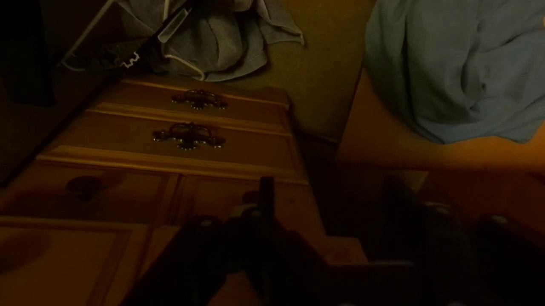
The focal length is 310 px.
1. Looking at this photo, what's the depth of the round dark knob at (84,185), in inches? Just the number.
13.0
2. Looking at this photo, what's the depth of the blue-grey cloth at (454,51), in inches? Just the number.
11.5
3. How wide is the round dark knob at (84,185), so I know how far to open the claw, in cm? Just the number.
2.9
